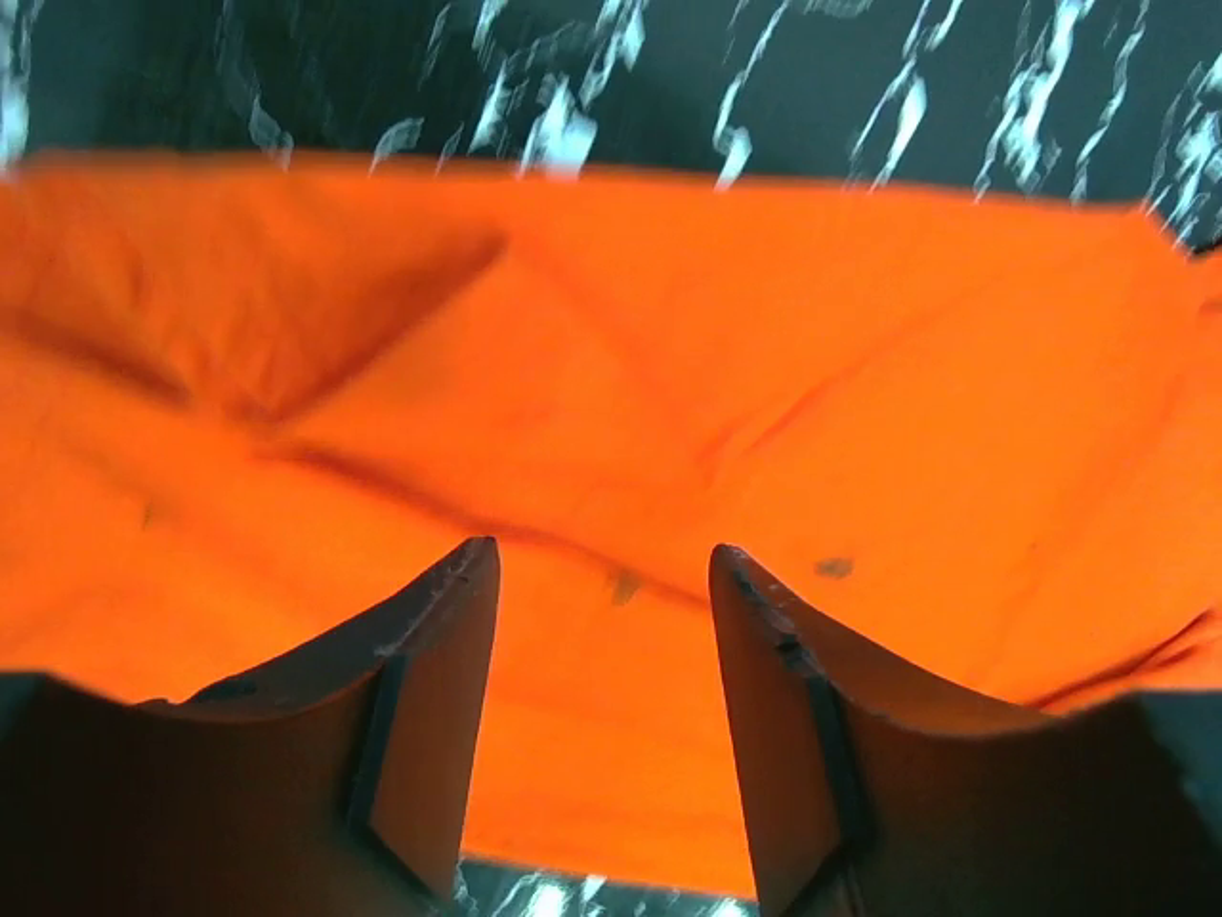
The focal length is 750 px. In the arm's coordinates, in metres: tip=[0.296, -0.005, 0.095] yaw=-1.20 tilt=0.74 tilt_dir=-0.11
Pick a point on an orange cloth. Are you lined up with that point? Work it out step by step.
Orange cloth: at (281, 383)
Going straight down, the gripper lands at: (500, 474)
Error right in the image ≈ -0.057 m
Error up in the image ≈ 0.029 m
Image right, in the arm's axes = (cos(yaw), sin(yaw)) = (cos(-1.20), sin(-1.20)) = (0.362, -0.932)
Image up, in the arm's axes = (-sin(yaw), cos(yaw)) = (0.932, 0.362)
Move = error right × image right + error up × image up = -0.057 × (0.362, -0.932) + 0.029 × (0.932, 0.362) = (0.006, 0.064) m
Target = tip + move = (0.296, -0.005) + (0.006, 0.064) = (0.302, 0.059) m
Distance to move = √(0.006² + 0.064²) = 0.064 m
Lined up (within 0.02 m)? 0.064 ≥ 0.02, so no
